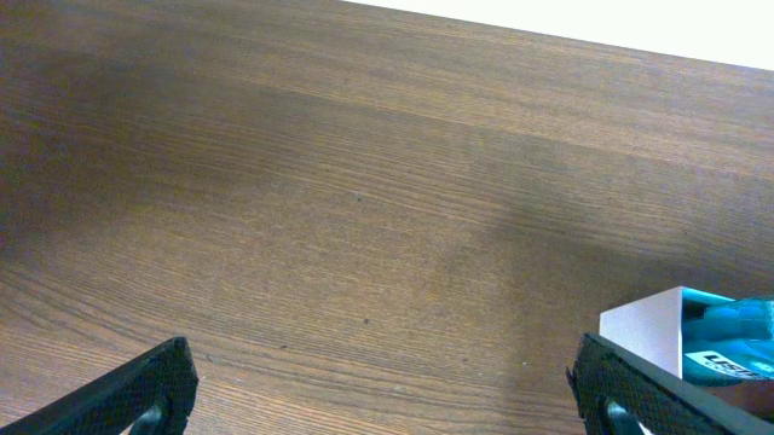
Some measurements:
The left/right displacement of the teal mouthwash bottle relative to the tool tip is 183 millimeters to the right.
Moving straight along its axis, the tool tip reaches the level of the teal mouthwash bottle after 88 millimeters.
